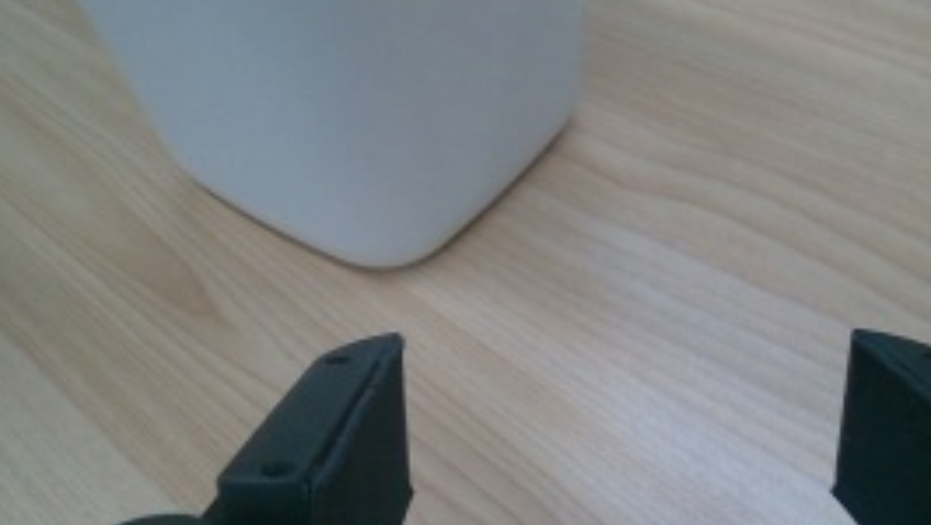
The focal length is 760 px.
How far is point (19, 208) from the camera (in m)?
0.233
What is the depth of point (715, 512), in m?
0.165
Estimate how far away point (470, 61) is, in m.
0.182
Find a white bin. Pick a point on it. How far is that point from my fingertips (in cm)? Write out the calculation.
Where the fingertips would meet: pixel (615, 369), depth ≈ 11.2 cm
White bin: pixel (341, 40), depth ≈ 15.3 cm
Forward = object depth - fingertip depth = 15.3 - 11.2 = 4.1 cm
Right of the fingertips ≈ -5.2 cm
Down from the fingertips ≈ -6.4 cm
Total distance = sqrt(forward^2 + right^2 + down^2) = sqrt(4.1^2 + (-5.2)^2 + (-6.4)^2) = 9.2 cm
